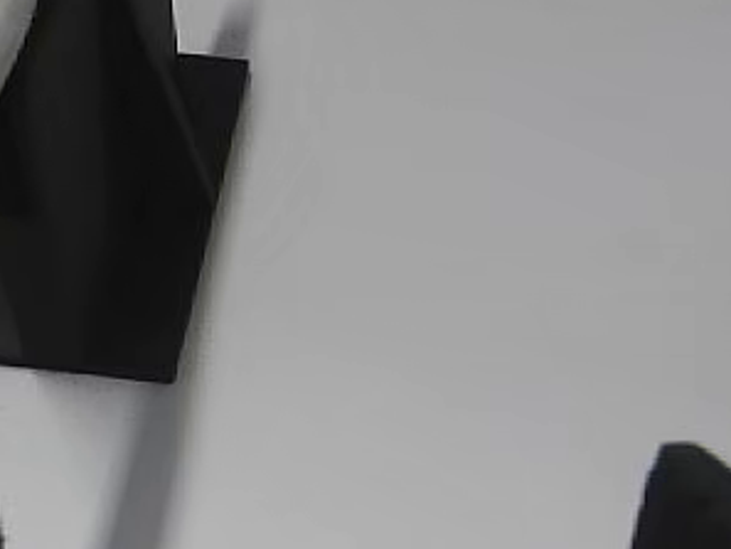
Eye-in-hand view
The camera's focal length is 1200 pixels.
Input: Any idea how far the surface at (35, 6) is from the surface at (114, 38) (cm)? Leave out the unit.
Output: 6.2
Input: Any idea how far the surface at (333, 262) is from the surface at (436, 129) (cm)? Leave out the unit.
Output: 8.0
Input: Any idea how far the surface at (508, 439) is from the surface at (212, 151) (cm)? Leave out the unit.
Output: 16.0
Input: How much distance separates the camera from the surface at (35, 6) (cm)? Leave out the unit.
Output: 32.3
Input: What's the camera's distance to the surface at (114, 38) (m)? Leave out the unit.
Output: 0.384
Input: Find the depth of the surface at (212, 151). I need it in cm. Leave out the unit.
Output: 45.9
